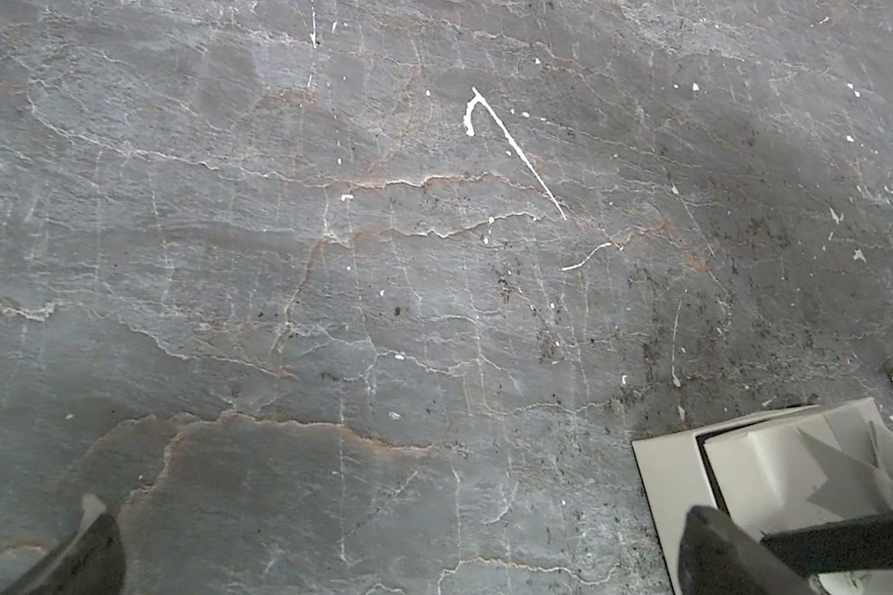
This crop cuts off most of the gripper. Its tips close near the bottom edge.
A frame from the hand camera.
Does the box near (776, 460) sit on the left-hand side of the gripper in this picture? No
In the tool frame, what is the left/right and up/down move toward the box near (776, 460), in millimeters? You'd move 118 millimeters right and 53 millimeters down.
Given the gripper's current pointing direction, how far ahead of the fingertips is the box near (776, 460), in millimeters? That'd be 67 millimeters.
